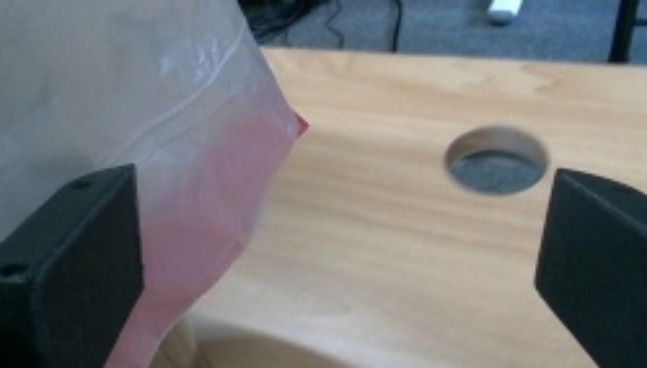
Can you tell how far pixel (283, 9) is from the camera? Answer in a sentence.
The z-distance from the camera to pixel (283, 9) is 164 cm.
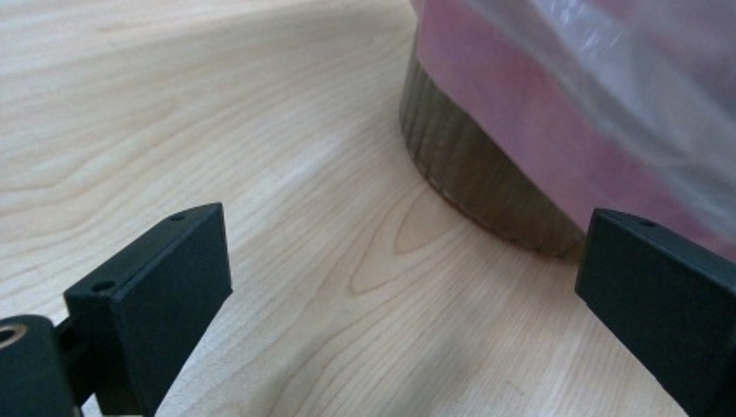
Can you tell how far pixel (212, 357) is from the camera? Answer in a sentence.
The z-distance from the camera to pixel (212, 357) is 12 cm.
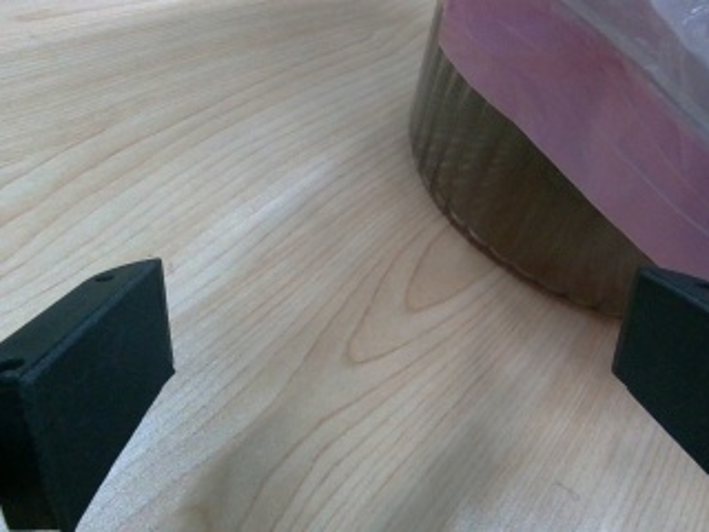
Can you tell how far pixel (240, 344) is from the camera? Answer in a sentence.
The z-distance from the camera to pixel (240, 344) is 14 cm.
